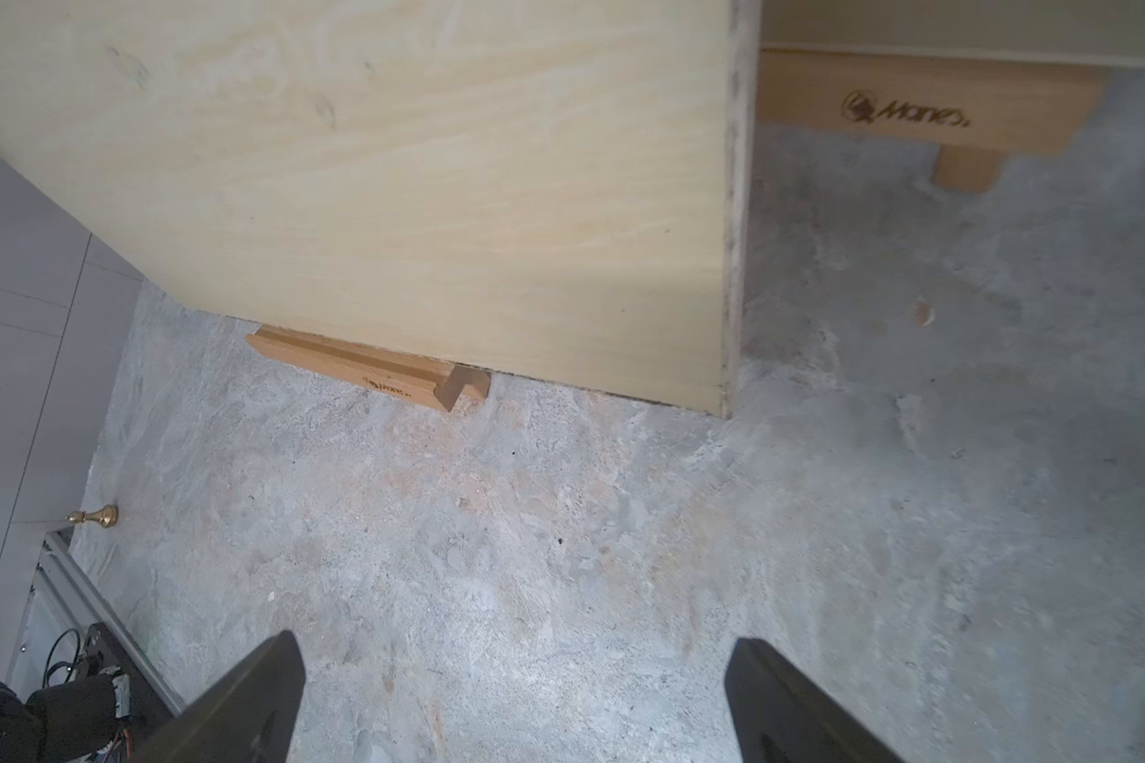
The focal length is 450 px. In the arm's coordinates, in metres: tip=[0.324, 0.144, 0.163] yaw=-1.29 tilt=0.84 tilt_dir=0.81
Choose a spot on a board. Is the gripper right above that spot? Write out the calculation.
Board: at (443, 167)
Where the gripper would land: (665, 574)
Offset right in the image ≈ -0.024 m
Offset up in the image ≈ 0.119 m
Image right, in the arm's axes = (cos(yaw), sin(yaw)) = (cos(-1.29), sin(-1.29)) = (0.277, -0.961)
Image up, in the arm's axes = (-sin(yaw), cos(yaw)) = (0.961, 0.277)
Move = offset right × image right + offset up × image up = -0.024 × (0.277, -0.961) + 0.119 × (0.961, 0.277) = (0.108, 0.056) m
Goal = tip + move = (0.324, 0.144) + (0.108, 0.056) = (0.432, 0.200) m
Length of the move = √(0.108² + 0.056²) = 0.122 m
Lined up (within 0.02 m)? 0.122 ≥ 0.02, so no
